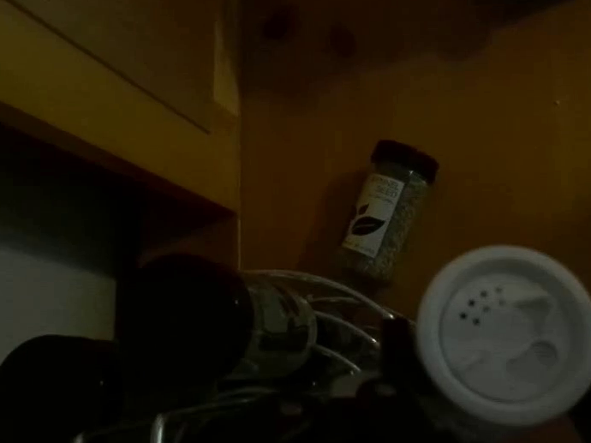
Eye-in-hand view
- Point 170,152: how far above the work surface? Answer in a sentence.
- It's 8.8 cm up.
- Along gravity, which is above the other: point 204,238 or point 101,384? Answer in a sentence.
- Point 101,384 is higher.
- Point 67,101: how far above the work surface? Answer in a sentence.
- Its height is 17.2 cm.
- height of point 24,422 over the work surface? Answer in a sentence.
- Its height is 24.0 cm.
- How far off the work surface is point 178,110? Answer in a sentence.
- It's 8.3 cm up.
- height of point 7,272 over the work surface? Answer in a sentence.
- Its height is 9.3 cm.
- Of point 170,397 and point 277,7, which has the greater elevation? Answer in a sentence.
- Point 170,397 is higher.
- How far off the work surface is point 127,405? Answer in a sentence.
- Its height is 22.8 cm.
